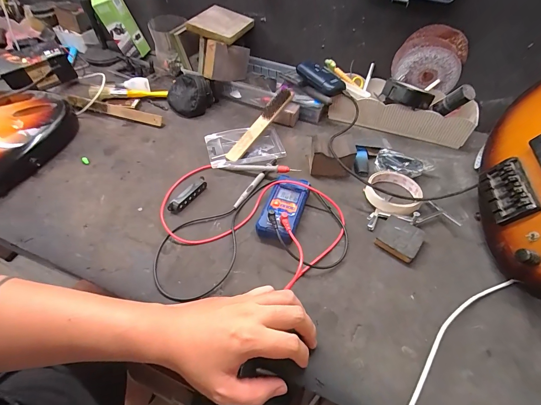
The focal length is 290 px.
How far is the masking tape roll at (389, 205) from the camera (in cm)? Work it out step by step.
Edge pixels: (364, 193), (422, 193)
Real size parallel to the image plane ≈ 9.6 cm
Size in the image = 422 − 364 = 58 px
Depth = focal length × real size / size in the image = 290 × 9.6 / 58 = 48.0 cm
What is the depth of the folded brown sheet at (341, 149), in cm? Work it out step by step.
Edge pixels: (309, 155), (355, 155)
Real size parallel to the image plane ≈ 8.1 cm
Size in the image = 355 − 309 = 46 px
Depth = focal length × real size / size in the image = 290 × 8.1 / 46 = 51.1 cm
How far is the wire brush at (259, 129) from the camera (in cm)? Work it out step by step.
Edge pixels: (290, 90), (228, 160)
Real size parallel to the image plane ≈ 18.3 cm
Size in the image = √((290 − 228)² + (160 − 90)²) = 94 px
Depth = focal length × real size / size in the image = 290 × 18.3 / 94 = 56.5 cm
